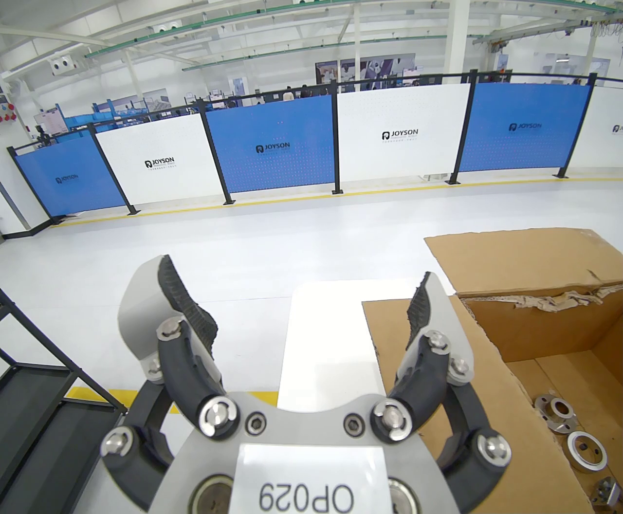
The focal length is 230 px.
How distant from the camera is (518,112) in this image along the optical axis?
232.8cm

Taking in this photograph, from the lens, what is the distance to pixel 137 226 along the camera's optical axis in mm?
2776

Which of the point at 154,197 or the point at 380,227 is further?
the point at 154,197

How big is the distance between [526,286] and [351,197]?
2718 millimetres

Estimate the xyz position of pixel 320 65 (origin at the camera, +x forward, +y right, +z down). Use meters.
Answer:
(7.602, 0.560, -6.706)

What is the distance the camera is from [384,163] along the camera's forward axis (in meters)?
2.728

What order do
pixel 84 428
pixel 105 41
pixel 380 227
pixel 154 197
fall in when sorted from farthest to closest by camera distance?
pixel 105 41
pixel 154 197
pixel 380 227
pixel 84 428

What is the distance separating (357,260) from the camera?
5.888 feet

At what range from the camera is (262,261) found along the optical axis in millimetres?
1916

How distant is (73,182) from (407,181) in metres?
4.469

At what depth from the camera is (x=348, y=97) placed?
2.360 meters

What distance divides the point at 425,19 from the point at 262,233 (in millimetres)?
9987

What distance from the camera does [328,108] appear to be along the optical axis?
242.5cm

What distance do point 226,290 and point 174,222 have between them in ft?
5.415

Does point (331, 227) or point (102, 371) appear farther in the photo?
point (331, 227)

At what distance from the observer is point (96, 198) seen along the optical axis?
3088mm

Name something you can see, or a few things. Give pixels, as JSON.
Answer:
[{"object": "small block", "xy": [606, 489]}]

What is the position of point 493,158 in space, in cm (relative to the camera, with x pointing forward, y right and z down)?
(264.1, 226.6, -124.4)
